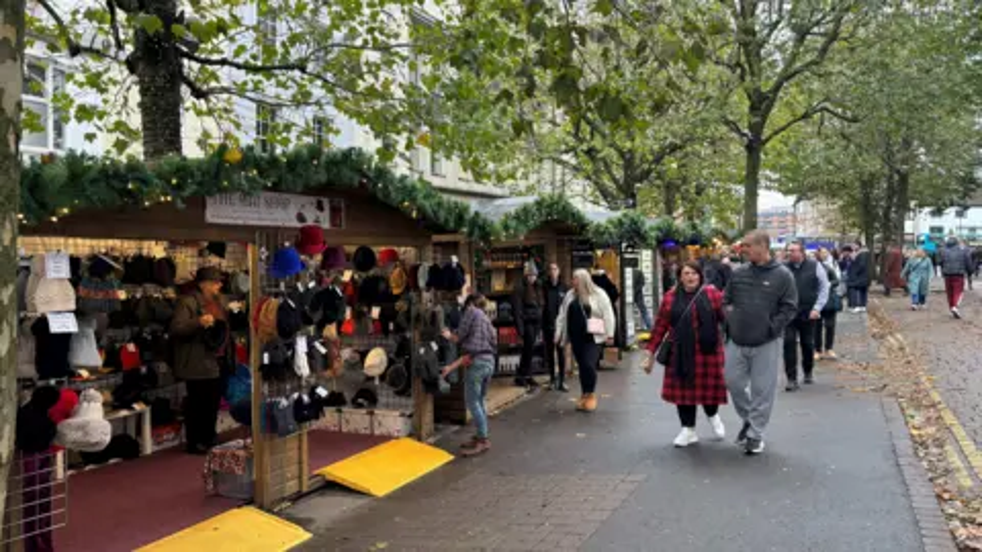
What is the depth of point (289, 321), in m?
6.391
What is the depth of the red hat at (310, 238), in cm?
681.2
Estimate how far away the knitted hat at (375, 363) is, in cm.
839.1
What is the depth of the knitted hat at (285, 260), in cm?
659.4
